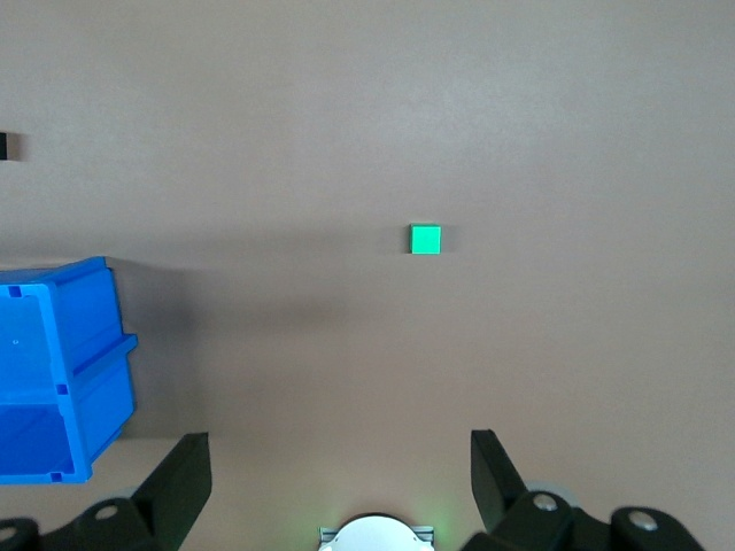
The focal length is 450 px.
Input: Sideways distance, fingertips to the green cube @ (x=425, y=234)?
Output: right 8.5 cm
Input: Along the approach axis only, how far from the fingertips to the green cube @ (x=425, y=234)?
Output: 41.6 cm
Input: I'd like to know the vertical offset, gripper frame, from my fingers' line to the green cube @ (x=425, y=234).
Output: up 6.7 cm
